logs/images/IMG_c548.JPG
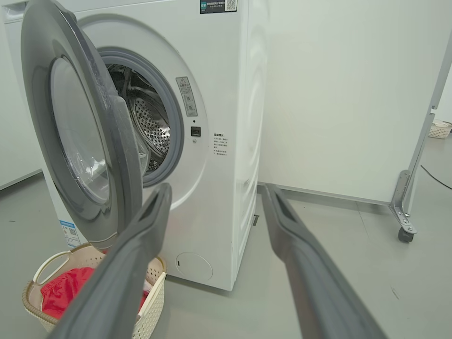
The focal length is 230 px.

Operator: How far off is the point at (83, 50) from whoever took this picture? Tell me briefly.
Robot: Approximately 264 millimeters.
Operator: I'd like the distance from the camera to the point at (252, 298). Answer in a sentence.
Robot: The point at (252, 298) sits about 625 millimeters away.
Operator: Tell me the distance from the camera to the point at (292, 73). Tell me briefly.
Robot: Looks like 907 millimeters.
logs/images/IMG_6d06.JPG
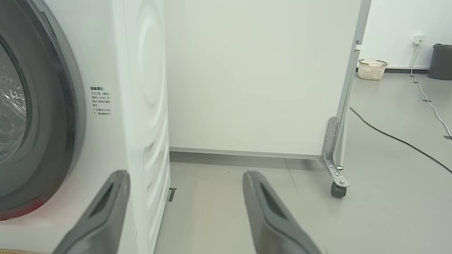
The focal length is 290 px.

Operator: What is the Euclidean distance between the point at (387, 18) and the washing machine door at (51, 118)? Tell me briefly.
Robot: Somewhere around 3050 millimeters.
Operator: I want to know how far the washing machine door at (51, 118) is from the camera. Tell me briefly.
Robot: About 389 millimeters from the camera.
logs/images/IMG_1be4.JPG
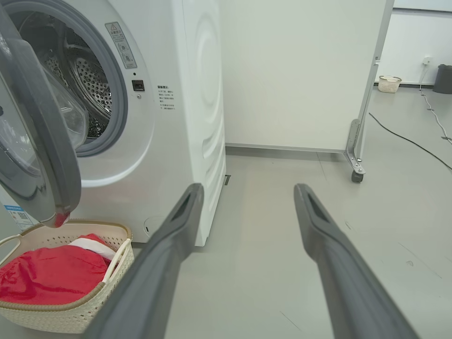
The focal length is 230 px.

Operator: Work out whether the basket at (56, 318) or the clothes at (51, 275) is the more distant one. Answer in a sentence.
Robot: I'd go with the clothes.
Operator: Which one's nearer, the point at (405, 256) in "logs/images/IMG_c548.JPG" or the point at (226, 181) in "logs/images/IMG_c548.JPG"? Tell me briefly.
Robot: the point at (226, 181) in "logs/images/IMG_c548.JPG"
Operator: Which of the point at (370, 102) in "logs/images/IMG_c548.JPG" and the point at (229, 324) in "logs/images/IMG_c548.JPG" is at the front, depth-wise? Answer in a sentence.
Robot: It looks like the point at (229, 324) in "logs/images/IMG_c548.JPG" is nearer.
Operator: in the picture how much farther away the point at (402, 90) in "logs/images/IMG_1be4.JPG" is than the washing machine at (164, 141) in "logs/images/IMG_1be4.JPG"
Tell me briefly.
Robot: Around 1948 millimeters deeper.
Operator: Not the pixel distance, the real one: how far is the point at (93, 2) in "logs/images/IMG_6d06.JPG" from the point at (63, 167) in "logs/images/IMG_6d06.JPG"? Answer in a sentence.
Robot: It's about 234 millimeters.
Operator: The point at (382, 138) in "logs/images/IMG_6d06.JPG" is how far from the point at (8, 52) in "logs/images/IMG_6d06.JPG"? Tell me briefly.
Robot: Roughly 1595 millimeters.
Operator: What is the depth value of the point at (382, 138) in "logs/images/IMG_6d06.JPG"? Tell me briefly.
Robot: Roughly 1563 millimeters from the viewpoint.
